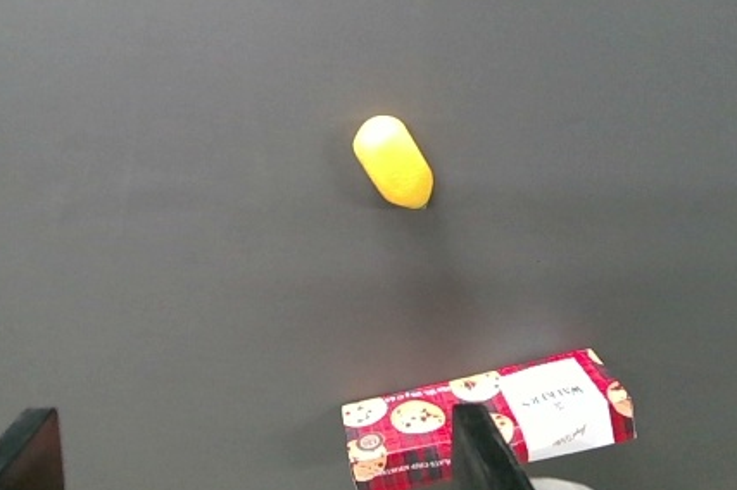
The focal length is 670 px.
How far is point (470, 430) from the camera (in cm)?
12.9
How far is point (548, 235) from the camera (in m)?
0.597
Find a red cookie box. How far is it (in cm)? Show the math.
Pixel: (558, 404)
Edge pixels: (348, 453), (624, 390)
Size in pixels = √((624 − 348)² + (453 − 390)²) = 283 px
True size ≈ 24.9 cm
Distance = focal length × true size ÷ size in pixels = 670 × 24.9 ÷ 283 = 59.0 cm
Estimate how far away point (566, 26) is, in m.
0.559
